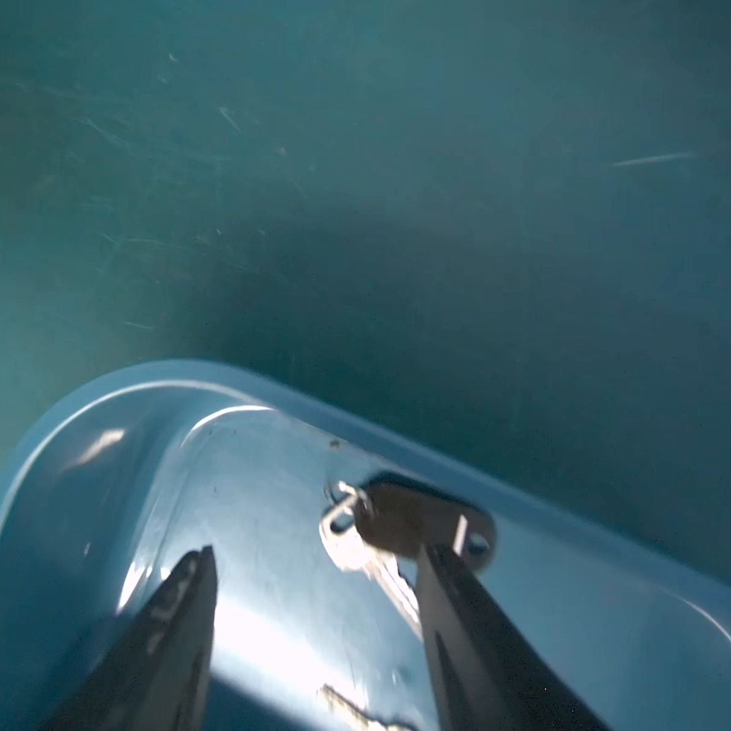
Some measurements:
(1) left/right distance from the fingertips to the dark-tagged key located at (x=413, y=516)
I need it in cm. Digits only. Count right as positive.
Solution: 3.3
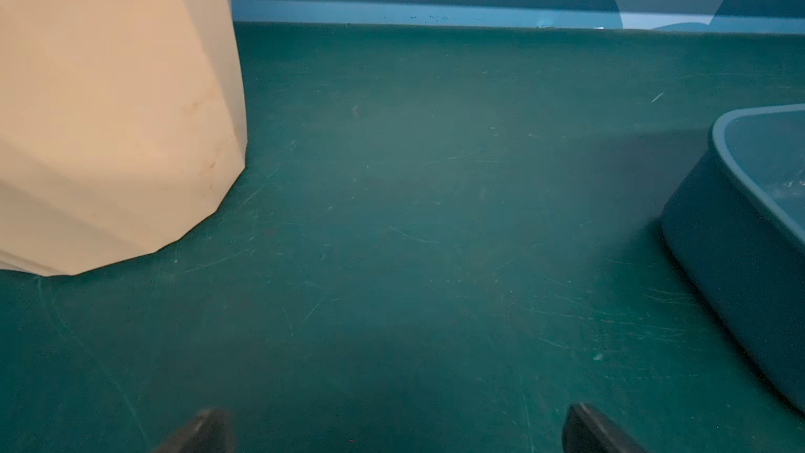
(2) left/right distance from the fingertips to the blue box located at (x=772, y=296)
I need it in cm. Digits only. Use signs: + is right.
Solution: 15.9
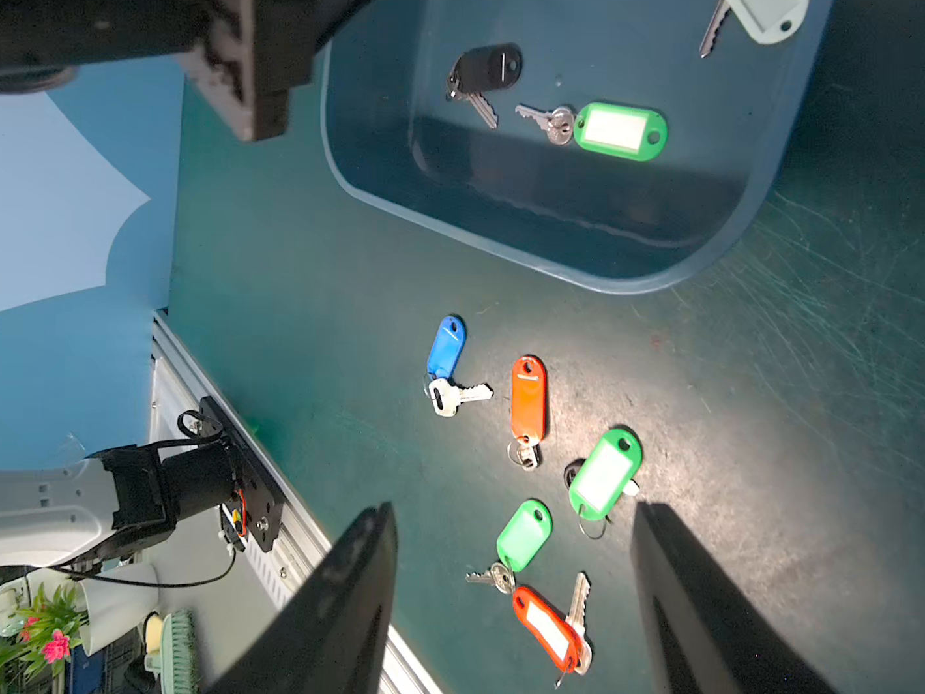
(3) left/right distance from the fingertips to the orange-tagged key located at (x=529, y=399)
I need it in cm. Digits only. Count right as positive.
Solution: 1.1
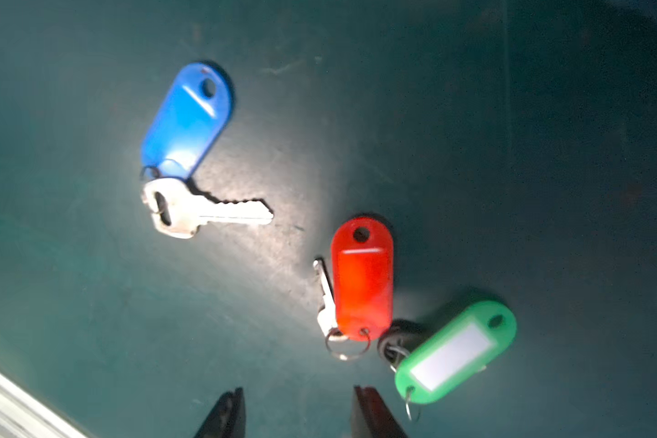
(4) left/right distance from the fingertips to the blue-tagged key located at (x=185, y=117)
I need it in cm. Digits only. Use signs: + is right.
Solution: -4.4
